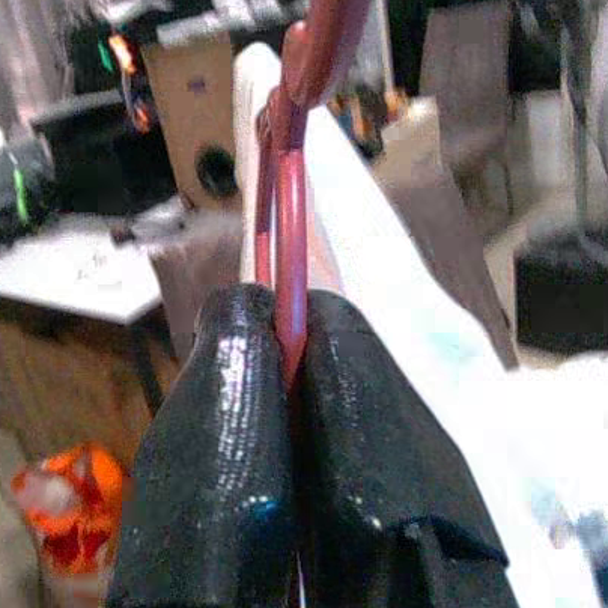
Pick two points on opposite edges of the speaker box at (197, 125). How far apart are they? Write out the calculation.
Actual size ~ 32.6 cm
Endpoints: (186, 46), (210, 208)
Size in the image = sqrt((210 - 186)**2 + (208 - 46)**2) = 164 px
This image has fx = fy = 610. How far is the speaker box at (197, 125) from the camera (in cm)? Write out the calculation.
Distance = focal length * actual size / size in the image = 610 * 32.6 / 164 = 121.3 cm
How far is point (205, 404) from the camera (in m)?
0.066
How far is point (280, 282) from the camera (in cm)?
8.3
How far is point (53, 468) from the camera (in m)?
1.228
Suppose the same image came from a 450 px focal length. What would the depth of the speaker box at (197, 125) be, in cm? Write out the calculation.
Distance = focal length * actual size / size in the image = 450 * 32.6 / 164 = 89.5 cm
